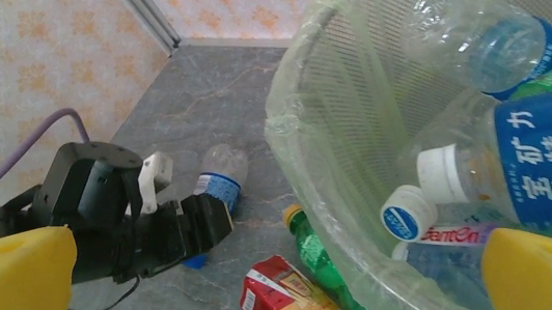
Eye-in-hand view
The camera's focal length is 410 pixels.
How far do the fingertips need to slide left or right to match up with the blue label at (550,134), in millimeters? right 116 millimeters
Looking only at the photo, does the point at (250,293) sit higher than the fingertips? no
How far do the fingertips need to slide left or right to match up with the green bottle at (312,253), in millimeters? right 33 millimeters
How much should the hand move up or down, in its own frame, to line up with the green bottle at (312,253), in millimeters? down 246 millimeters
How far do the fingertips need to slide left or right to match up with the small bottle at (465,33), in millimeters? right 122 millimeters
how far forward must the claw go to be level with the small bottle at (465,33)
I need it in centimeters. about 18.8 centimeters
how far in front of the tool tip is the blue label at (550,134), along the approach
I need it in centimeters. about 7.9 centimeters
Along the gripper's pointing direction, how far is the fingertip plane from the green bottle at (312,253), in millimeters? about 225 millimeters
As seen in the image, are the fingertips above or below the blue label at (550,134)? below
